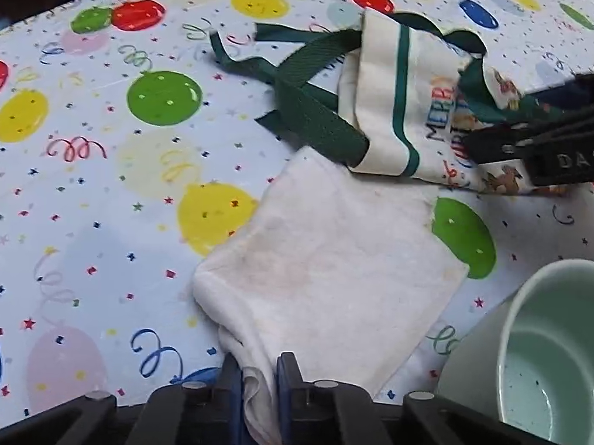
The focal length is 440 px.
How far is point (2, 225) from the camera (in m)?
0.195
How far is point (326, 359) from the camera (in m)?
0.164
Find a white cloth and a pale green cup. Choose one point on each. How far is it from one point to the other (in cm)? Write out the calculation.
White cloth: pixel (339, 274), depth ≈ 18.3 cm
Pale green cup: pixel (573, 361), depth ≈ 13.7 cm
Difference across the image ≈ 9.7 cm
Depth difference = 18.3 - 13.7 = 4.6 cm
Total distance = √(difference across the image² + depth difference²) = √(9.7² + 4.6²) = 10.7 cm
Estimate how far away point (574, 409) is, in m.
0.137
